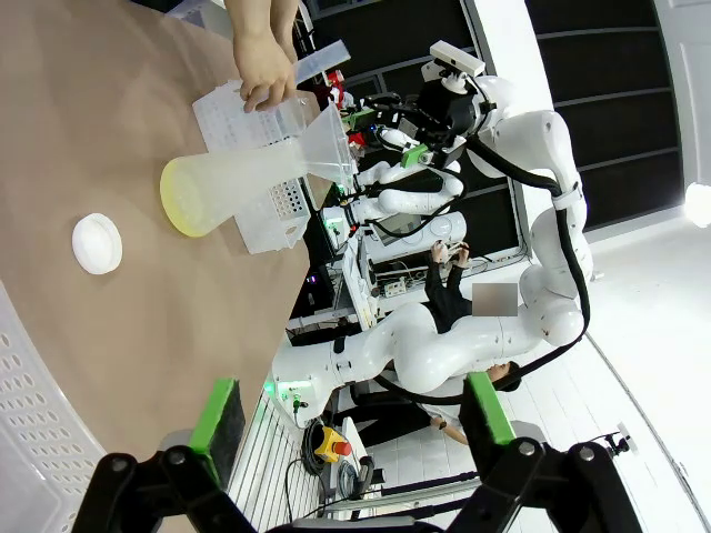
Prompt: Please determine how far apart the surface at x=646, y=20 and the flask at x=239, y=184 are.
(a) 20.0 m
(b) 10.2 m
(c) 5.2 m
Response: c

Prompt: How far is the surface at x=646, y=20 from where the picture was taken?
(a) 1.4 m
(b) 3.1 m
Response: b

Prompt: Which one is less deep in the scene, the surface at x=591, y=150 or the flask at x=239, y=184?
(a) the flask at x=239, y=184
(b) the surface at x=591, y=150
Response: a

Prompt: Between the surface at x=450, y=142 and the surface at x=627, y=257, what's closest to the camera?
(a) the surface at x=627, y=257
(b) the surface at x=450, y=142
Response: b

